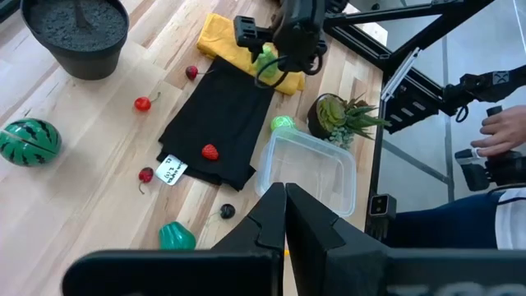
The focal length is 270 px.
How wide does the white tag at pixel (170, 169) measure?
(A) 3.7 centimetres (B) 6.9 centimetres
(A)
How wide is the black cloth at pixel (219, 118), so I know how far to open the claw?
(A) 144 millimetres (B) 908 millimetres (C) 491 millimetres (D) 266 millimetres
(A)
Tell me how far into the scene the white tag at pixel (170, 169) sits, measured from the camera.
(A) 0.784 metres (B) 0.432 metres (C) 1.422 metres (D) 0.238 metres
(B)
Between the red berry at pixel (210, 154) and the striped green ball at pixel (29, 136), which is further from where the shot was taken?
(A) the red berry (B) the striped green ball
(A)
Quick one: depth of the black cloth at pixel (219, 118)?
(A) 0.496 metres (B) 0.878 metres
(A)
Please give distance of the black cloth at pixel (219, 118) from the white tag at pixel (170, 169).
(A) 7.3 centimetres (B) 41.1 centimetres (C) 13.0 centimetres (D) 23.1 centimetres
(C)
